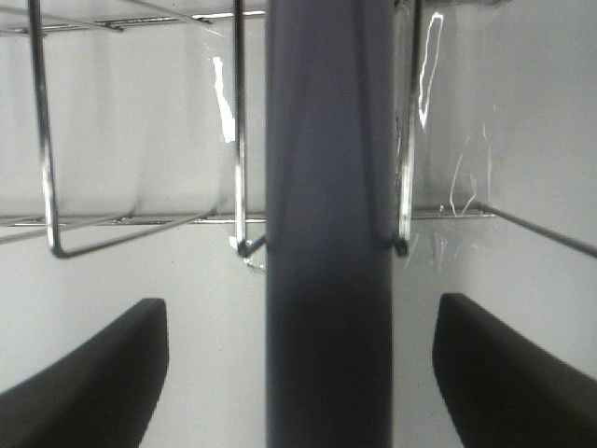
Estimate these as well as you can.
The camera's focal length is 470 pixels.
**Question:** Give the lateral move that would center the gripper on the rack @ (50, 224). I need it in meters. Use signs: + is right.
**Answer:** -0.110

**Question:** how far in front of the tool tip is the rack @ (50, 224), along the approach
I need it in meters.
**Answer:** 0.097

